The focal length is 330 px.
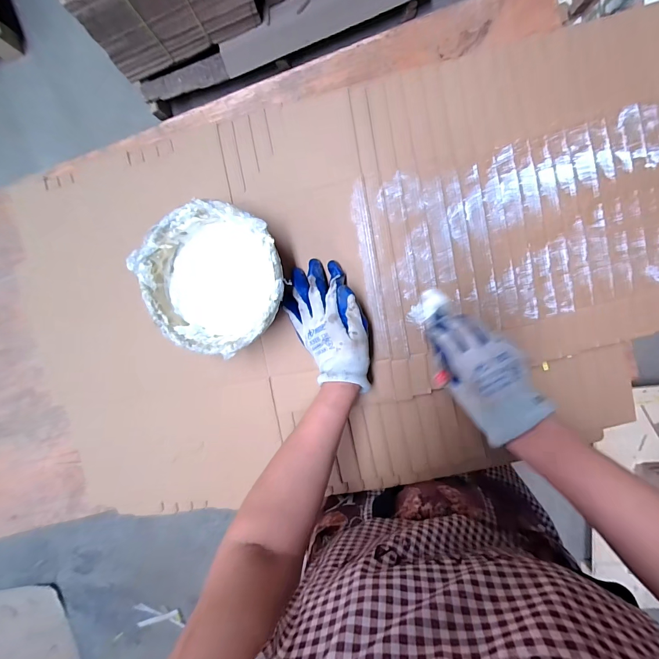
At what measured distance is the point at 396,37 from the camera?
46.1 centimetres

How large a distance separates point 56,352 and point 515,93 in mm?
832

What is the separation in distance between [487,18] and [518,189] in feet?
0.79

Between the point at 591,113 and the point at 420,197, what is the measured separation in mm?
257

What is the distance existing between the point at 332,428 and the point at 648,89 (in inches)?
24.47

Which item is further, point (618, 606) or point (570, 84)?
point (570, 84)

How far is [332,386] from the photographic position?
433 millimetres

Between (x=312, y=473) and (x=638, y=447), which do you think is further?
(x=638, y=447)

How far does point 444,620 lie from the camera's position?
0.621 ft

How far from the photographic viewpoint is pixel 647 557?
0.27 metres

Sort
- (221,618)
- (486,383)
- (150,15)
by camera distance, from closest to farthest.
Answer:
1. (221,618)
2. (486,383)
3. (150,15)

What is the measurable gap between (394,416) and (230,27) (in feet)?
4.33

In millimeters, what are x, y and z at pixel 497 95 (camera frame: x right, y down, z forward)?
(221, -309, 429)

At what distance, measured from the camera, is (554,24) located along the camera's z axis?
0.43m

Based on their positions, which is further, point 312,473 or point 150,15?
point 150,15

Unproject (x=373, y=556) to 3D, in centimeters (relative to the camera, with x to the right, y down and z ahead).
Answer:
(3.4, 17.5, 25.1)

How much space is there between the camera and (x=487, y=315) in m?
0.46

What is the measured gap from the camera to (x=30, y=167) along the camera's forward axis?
112.4 cm

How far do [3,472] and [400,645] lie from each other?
782 mm

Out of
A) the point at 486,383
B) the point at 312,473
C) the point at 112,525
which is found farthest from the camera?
the point at 112,525

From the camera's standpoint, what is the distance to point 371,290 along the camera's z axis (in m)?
0.46

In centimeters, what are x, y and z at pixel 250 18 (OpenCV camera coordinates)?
(-25.5, -100.4, 105.3)

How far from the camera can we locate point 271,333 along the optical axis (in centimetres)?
49.1
